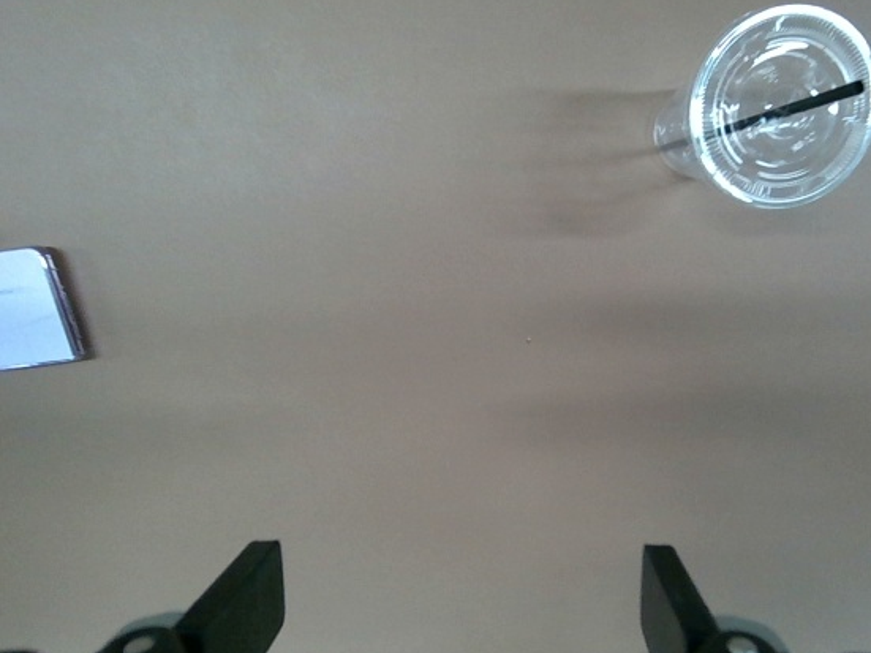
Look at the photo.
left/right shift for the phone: 13.1 inches left
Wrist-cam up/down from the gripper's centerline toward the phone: up
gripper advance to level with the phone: 11.5 inches
